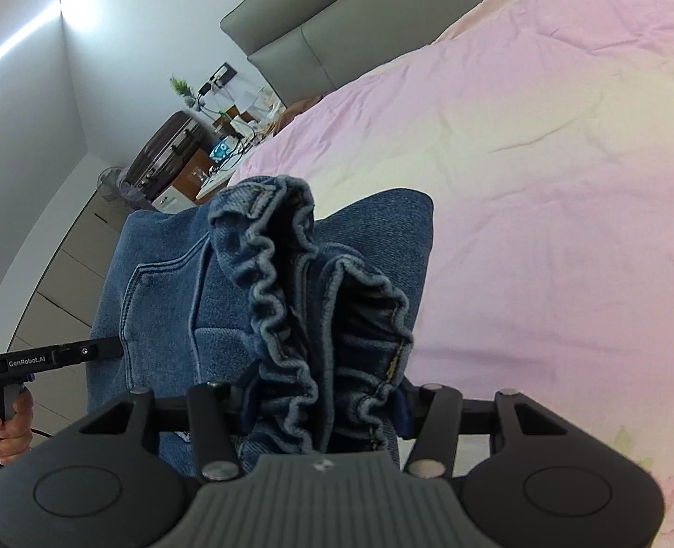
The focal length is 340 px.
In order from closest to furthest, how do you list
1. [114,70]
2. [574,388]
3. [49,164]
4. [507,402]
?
[507,402] < [574,388] < [114,70] < [49,164]

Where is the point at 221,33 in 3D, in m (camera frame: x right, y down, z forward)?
(-0.538, -1.167, 1.359)

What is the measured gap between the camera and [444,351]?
14.55 inches

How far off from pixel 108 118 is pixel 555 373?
3.061 metres

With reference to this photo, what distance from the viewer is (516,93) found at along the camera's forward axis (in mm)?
490

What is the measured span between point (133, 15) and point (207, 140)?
3.147 ft

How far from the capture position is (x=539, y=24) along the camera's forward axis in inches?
19.90

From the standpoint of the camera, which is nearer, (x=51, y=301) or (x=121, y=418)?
(x=121, y=418)

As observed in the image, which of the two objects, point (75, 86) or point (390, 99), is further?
point (75, 86)

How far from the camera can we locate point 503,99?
1.658ft

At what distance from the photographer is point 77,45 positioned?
1.529 m

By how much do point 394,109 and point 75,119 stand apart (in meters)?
2.989

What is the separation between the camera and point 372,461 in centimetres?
5.9

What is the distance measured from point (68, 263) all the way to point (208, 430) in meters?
3.436

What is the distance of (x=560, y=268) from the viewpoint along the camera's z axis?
32.0cm

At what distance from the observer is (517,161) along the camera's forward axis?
429mm

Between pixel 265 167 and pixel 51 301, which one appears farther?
pixel 51 301

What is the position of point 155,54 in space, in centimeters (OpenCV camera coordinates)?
(-101.7, -127.4, 154.3)

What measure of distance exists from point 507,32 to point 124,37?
2.026 metres

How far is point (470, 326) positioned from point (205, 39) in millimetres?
1803

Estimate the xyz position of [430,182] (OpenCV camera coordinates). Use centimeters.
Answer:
(14.6, -14.3, 52.9)

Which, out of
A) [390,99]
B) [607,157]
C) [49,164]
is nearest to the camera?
[607,157]

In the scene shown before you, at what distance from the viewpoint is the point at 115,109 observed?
206.9 cm
